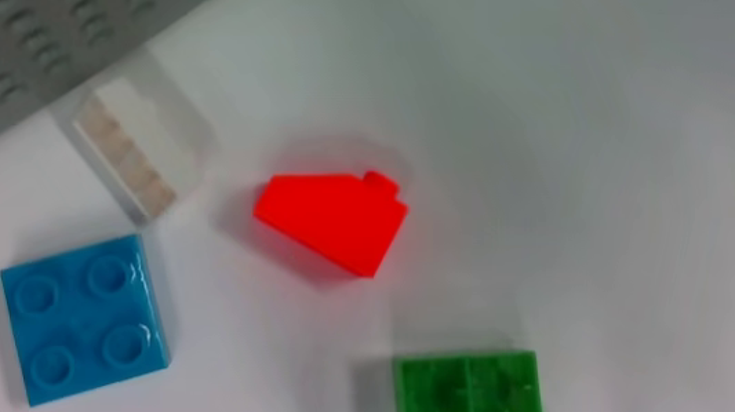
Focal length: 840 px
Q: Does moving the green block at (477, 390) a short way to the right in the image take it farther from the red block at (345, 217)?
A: yes
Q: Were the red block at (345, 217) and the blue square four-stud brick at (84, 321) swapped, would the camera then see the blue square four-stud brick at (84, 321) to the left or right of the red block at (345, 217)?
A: right
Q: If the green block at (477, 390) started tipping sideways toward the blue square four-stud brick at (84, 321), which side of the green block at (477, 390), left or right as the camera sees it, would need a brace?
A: left
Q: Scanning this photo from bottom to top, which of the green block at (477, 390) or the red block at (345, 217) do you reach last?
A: the red block
